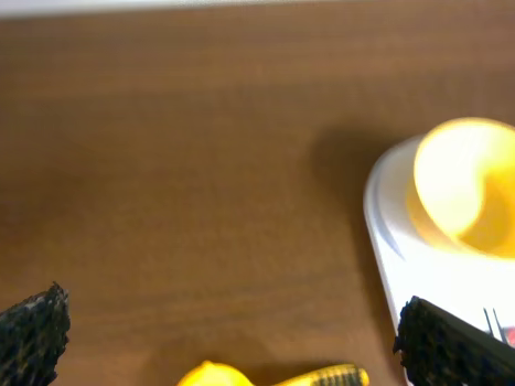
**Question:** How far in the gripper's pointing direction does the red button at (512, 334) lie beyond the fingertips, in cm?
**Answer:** ~13.4cm.

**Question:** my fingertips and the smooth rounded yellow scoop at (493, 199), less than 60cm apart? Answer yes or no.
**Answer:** Yes.

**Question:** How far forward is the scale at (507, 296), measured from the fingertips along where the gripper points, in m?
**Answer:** ~0.155m.

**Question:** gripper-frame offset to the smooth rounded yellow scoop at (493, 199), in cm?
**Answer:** Right: 22.6cm; down: 7.5cm; forward: 20.9cm.

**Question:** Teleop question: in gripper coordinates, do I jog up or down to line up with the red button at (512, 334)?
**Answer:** Down.

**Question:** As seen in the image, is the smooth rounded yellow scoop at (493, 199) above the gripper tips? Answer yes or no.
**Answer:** Yes.

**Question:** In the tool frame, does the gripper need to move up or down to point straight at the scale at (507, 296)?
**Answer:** Down.

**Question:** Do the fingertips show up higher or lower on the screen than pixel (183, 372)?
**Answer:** Higher.

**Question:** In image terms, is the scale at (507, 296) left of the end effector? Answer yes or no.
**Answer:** No.

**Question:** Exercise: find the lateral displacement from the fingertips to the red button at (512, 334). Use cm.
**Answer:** Right: 22.0cm.

